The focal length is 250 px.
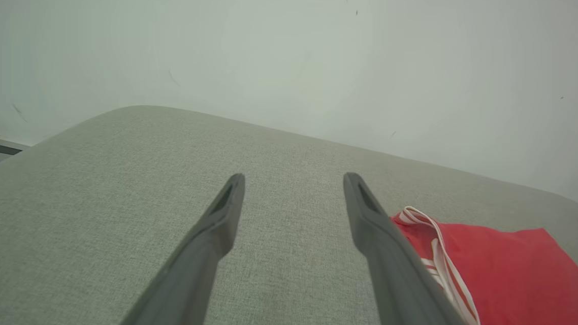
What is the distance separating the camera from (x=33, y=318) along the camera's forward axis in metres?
0.15

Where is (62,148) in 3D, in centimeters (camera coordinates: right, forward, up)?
(-29.0, 30.6, 1.8)

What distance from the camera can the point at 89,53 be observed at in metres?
0.59

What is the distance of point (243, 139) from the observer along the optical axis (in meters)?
0.40

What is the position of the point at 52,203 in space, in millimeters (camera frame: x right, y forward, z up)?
(-224, 224, -39)

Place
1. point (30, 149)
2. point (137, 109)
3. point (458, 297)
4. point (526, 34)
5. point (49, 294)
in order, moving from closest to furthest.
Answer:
point (49, 294) → point (458, 297) → point (30, 149) → point (137, 109) → point (526, 34)

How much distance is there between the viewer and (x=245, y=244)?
0.22m

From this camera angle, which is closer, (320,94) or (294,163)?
(294,163)

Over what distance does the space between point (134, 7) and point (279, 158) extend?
1.650 ft

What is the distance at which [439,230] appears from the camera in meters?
0.23

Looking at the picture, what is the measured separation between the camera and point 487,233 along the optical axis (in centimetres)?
25.9

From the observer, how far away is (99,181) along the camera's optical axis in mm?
258

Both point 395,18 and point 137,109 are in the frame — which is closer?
point 137,109

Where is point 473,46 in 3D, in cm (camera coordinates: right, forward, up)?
(41.6, 54.4, 26.1)

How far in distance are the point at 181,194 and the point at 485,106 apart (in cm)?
71.7

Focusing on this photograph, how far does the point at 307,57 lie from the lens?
573 millimetres

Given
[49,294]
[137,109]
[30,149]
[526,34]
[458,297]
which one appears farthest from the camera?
[526,34]

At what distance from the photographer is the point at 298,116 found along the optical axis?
0.64 m

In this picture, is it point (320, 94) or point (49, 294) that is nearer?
point (49, 294)

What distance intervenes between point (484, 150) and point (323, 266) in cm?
67.4

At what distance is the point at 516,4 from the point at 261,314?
0.75m

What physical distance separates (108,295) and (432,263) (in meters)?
0.27

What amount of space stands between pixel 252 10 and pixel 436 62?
42.9 centimetres
